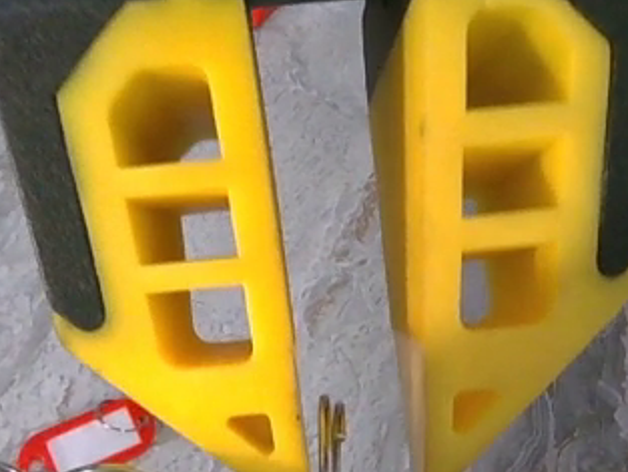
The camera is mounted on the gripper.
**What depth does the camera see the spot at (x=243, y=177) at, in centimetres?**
8.3

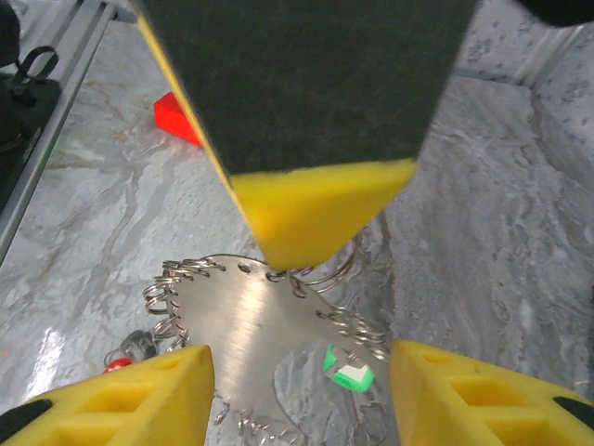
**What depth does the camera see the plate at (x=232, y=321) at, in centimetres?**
13.7

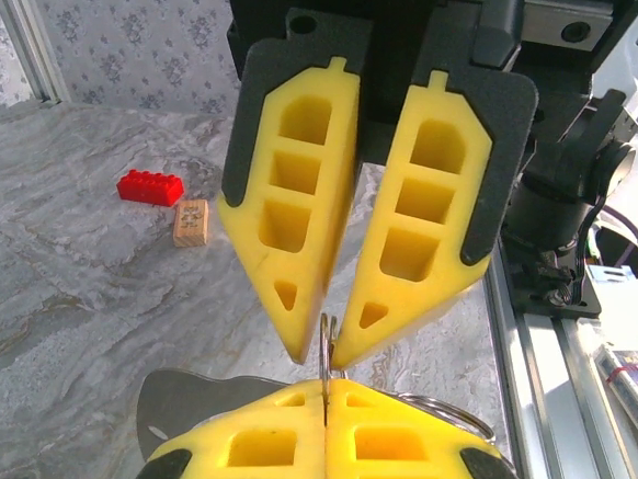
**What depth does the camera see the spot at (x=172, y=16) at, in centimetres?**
67.0

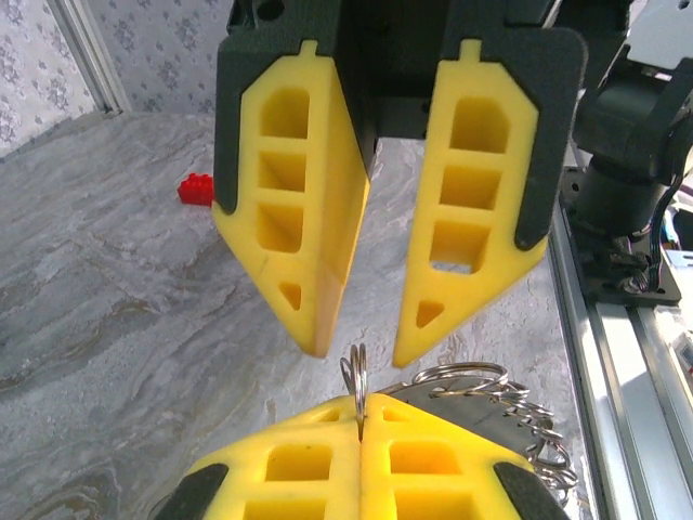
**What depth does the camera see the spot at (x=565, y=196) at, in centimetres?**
42.7

